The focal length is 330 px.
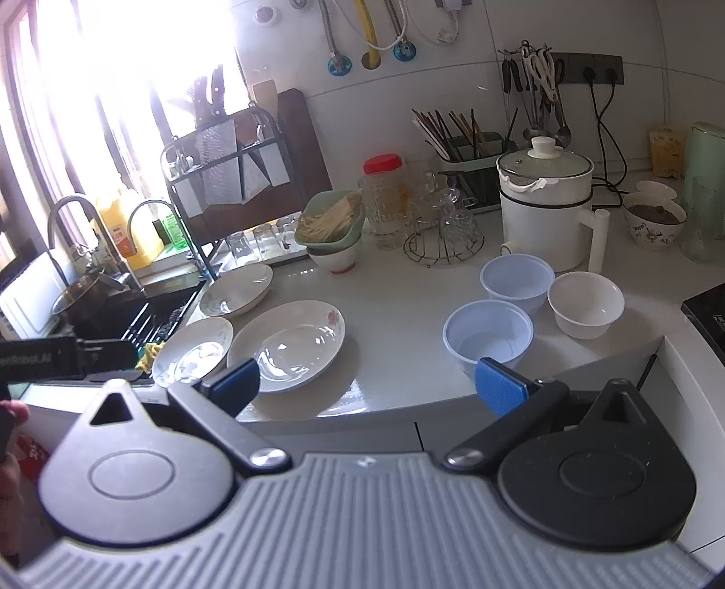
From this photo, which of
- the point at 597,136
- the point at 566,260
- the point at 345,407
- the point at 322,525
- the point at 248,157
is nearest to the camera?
the point at 322,525

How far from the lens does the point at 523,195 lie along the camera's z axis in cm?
48.1

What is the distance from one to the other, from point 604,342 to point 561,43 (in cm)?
76.2

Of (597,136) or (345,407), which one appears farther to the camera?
(597,136)

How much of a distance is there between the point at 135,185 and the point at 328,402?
3.376 feet

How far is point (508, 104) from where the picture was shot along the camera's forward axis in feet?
2.299

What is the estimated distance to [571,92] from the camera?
680 mm

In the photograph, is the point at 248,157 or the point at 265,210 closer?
the point at 248,157

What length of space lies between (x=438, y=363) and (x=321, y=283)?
0.332 meters

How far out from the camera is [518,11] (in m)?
0.578

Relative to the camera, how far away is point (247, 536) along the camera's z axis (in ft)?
0.113

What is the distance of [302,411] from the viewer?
1.417 feet

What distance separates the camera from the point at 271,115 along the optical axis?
2.089ft

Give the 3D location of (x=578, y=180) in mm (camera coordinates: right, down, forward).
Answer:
(325, -151, 428)

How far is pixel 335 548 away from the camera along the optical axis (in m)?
0.035

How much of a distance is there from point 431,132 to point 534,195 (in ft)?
1.014

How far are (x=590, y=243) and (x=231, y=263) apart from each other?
2.746 feet

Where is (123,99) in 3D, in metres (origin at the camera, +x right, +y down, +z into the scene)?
(-0.804, -0.589, 0.773)

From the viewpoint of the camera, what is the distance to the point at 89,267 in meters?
1.011

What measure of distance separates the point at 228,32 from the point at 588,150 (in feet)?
3.342

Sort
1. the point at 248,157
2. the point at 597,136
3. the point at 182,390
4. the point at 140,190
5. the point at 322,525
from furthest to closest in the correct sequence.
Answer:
the point at 140,190
the point at 597,136
the point at 248,157
the point at 182,390
the point at 322,525

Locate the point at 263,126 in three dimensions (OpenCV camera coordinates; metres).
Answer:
(-0.220, -0.321, 0.638)

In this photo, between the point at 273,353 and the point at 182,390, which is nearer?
the point at 182,390
